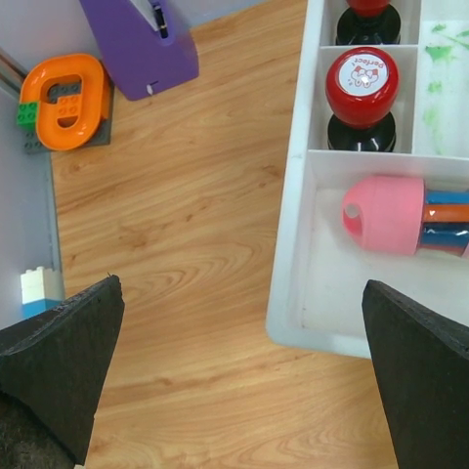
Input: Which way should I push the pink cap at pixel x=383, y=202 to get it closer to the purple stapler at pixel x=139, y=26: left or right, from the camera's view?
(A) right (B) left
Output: B
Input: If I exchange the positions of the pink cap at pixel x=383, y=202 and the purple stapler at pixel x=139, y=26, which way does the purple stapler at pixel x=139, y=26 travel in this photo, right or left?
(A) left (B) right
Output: B
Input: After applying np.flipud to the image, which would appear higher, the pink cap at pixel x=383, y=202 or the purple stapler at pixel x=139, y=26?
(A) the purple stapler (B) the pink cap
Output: B
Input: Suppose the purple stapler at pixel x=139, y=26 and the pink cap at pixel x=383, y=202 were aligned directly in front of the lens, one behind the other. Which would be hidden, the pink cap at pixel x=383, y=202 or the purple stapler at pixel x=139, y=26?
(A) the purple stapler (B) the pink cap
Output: A
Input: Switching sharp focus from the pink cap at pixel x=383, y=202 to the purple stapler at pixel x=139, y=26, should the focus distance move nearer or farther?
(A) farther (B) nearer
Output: A
